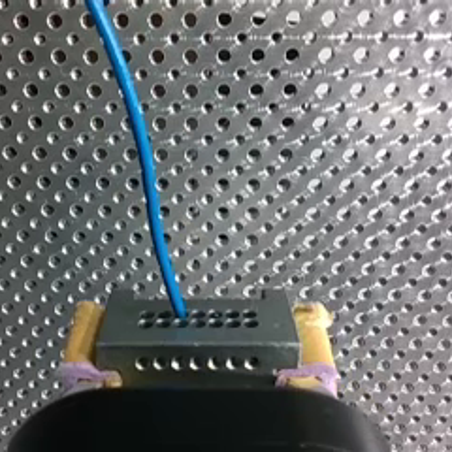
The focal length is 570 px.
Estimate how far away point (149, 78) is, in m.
0.346
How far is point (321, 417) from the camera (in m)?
0.080
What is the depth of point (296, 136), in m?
0.355
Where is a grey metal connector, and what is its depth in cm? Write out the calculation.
Pixel: (194, 334)
Edges: (95, 339), (298, 339)
Apparent span = 298 - 95 = 203 px
True span ≈ 4.0 cm
Depth = focal length × true span / apparent span = 570 × 4.0 / 203 = 11.2 cm
